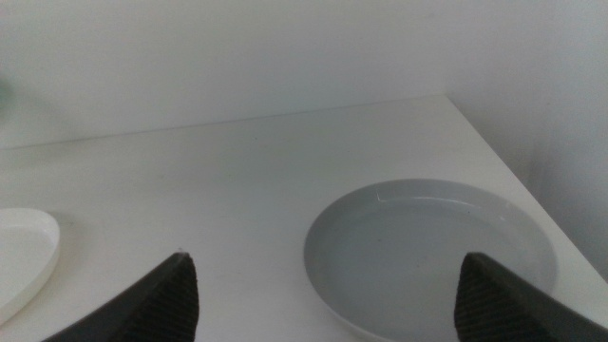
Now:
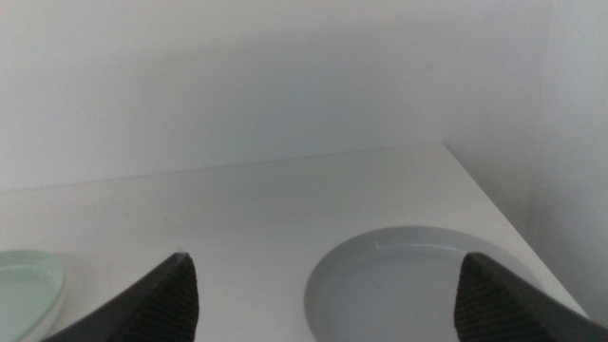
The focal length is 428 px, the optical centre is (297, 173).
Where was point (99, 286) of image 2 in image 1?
[95, 243]
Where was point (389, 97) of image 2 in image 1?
[392, 47]
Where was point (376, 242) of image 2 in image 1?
[377, 196]
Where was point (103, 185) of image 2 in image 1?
[96, 143]
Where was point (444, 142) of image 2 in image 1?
[447, 94]
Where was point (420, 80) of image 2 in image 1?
[424, 28]
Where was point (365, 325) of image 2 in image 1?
[366, 278]
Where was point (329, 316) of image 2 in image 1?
[329, 270]
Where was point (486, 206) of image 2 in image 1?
[491, 158]
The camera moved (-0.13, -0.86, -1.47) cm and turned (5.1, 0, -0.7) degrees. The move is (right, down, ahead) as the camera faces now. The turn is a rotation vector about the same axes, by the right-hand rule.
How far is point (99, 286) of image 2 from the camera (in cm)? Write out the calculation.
Match in image 1: (95, 243)
Lens distortion: small
Corrected for the turn = (95, 243) rotated by (-5.1, 0, 0.7) degrees = (90, 280)
Parallax in x = 90 − 99 = -9 px, too small to triangulate
Depth by eye ≈ 42.7 cm
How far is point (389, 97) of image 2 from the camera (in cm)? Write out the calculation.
Match in image 1: (392, 47)
Lens distortion: small
Corrected for the turn = (392, 47) rotated by (-5.1, 0, 0.7) degrees = (391, 89)
Parallax in y = 89 − 97 = -8 px, too small to triangulate
Depth by eye ≈ 61.5 cm
